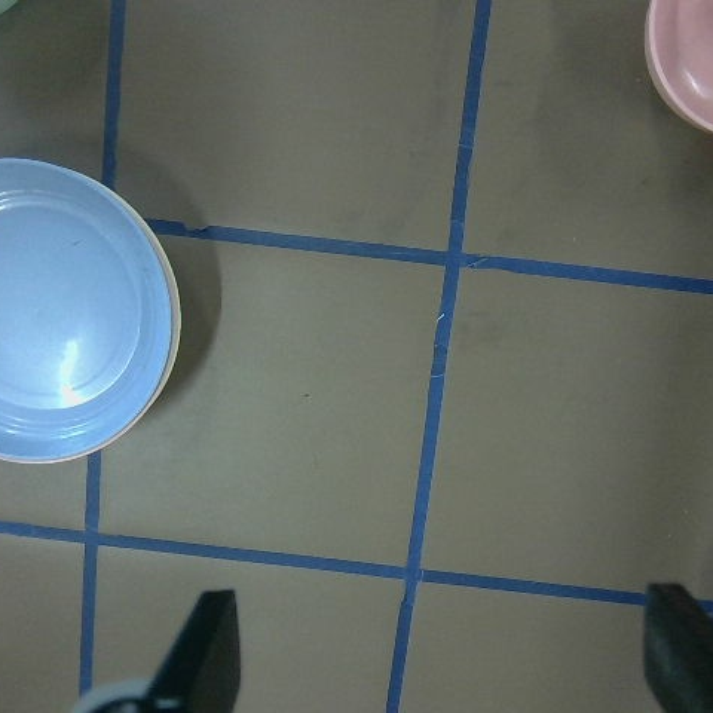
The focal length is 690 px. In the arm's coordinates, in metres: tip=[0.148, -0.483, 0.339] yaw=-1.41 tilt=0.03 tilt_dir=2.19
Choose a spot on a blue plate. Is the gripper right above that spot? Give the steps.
Blue plate: at (45, 297)
Where the gripper would land: (416, 386)
Gap right in the picture ≈ -0.264 m
Gap up in the picture ≈ 0.069 m
Picture right, in the arm's axes = (cos(yaw), sin(yaw)) = (cos(-1.41), sin(-1.41)) = (0.160, -0.987)
Picture up, in the arm's axes = (-sin(yaw), cos(yaw)) = (0.987, 0.160)
Move = gap right × picture right + gap up × picture up = -0.264 × (0.160, -0.987) + 0.069 × (0.987, 0.160) = (0.026, 0.272) m
New position = tip + move = (0.148, -0.483) + (0.026, 0.272) = (0.174, -0.211) m
Length of the move = √(0.026² + 0.272²) = 0.273 m
Lined up (within 0.02 m)? 0.273 ≥ 0.02, so no
